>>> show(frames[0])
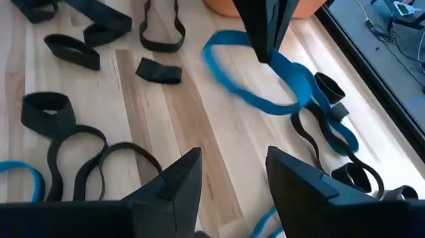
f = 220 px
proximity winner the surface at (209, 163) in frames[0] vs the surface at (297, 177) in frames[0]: the surface at (297, 177) in frames[0]
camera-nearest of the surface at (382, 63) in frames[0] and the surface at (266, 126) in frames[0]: the surface at (266, 126) in frames[0]
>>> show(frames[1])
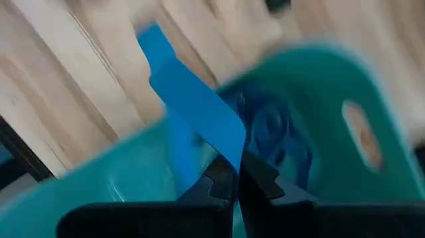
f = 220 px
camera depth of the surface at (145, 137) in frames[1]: 24.9 cm
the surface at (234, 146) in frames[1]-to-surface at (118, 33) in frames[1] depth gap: 14.1 cm
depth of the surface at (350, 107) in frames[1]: 24.8 cm
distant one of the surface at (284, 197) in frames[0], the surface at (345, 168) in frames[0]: the surface at (345, 168) in frames[0]
